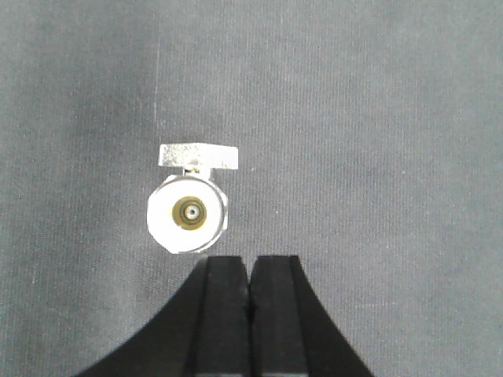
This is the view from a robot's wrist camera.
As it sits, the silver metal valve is 8.1 cm tall.
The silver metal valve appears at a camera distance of 20.6 cm.
